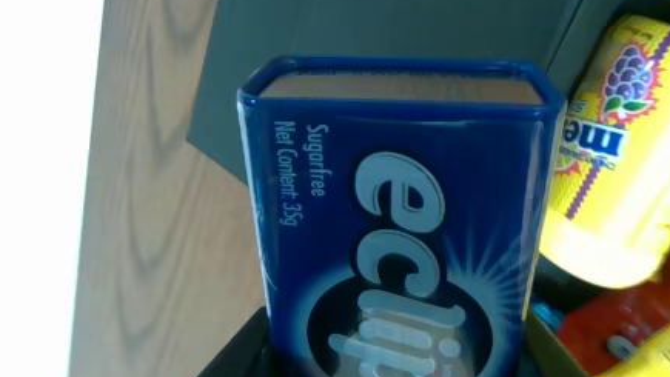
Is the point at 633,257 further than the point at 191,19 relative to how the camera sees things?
No

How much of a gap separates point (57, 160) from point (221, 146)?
0.669 ft

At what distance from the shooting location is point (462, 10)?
0.579 feet

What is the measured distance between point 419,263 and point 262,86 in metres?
0.030

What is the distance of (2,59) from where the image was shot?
41.7cm

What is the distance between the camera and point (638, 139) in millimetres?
154

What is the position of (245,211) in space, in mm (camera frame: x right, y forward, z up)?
(-62, 365, -16)

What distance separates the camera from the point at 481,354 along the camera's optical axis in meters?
0.071

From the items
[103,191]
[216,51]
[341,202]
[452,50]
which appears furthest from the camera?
[103,191]

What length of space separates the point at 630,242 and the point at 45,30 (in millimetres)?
446

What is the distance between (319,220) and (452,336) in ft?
0.081

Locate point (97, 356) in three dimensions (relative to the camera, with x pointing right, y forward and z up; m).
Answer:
(-0.235, 0.538, -0.167)

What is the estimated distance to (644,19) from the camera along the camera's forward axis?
0.500ft

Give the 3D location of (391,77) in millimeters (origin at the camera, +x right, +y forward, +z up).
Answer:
(8, 65, 15)

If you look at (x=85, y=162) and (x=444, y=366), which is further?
(x=85, y=162)

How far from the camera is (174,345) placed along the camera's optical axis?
450 mm

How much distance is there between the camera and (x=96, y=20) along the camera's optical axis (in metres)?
0.434

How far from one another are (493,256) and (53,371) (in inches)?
25.75

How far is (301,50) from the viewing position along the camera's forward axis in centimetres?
30.0

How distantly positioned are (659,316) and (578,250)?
0.044 m

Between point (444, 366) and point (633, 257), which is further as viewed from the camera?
point (633, 257)

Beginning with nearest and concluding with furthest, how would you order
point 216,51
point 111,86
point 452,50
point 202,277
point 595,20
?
point 595,20 < point 452,50 < point 216,51 < point 202,277 < point 111,86

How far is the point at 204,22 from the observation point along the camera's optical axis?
35.6cm
